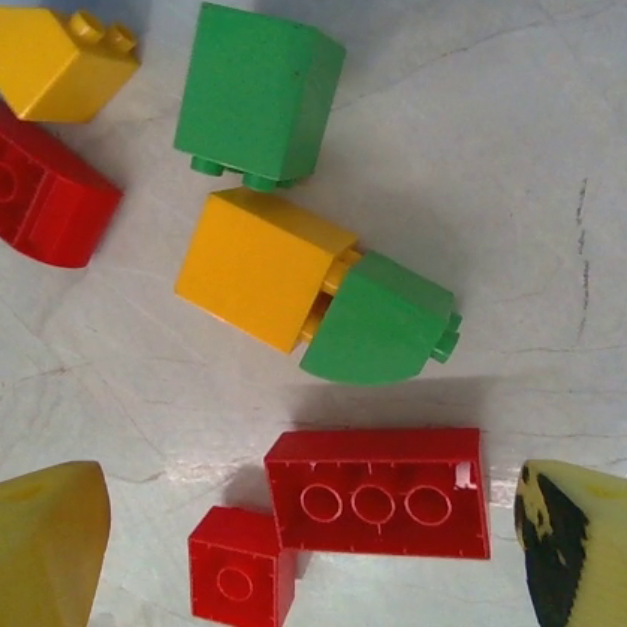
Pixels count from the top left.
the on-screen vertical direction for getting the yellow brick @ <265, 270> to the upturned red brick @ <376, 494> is down
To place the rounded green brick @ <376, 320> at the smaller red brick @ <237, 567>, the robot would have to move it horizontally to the left in the image.
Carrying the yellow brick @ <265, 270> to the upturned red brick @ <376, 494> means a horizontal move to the right in the frame.
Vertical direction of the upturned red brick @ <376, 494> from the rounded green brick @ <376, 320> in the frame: down
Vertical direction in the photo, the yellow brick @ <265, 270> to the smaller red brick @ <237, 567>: down.
